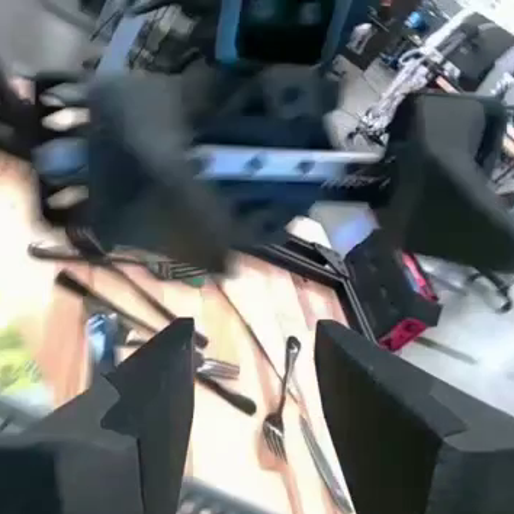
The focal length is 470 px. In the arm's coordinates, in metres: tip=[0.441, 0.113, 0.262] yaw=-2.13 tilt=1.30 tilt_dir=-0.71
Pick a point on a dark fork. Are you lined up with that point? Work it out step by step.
Dark fork: at (272, 427)
Where the gripper would land if it went straight down: below the picture
Gap right in the picture ≈ 0.215 m
Gap up in the picture ≈ 0.197 m
Picture right, in the arm's axes = (cos(yaw), sin(yaw)) = (cos(-2.13), sin(-2.13)) = (-0.531, -0.848)
Picture up, in the arm's axes = (-sin(yaw), cos(yaw)) = (0.848, -0.531)
Move = gap right × picture right + gap up × picture up = 0.215 × (-0.531, -0.848) + 0.197 × (0.848, -0.531) = (0.053, -0.287) m
Target = tip + move = (0.441, 0.113) + (0.053, -0.287) = (0.494, -0.174) m
Length of the move = √(0.053² + (-0.287)²) = 0.292 m
Lined up (within 0.02 m)? 0.292 ≥ 0.02, so no
